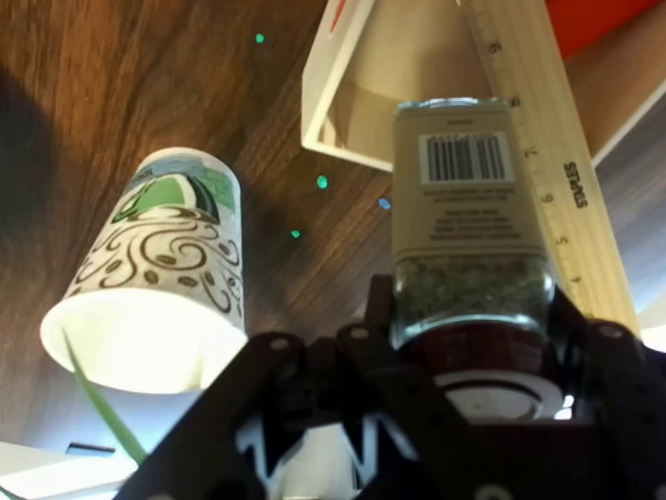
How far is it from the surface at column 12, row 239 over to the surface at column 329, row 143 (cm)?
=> My estimate is 25 cm.
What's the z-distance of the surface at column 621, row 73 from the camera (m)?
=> About 0.22 m.
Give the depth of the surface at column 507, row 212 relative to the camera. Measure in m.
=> Around 0.14 m.
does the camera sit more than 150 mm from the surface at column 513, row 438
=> nope
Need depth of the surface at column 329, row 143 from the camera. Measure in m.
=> Maybe 0.22 m.
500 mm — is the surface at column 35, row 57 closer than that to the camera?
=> yep
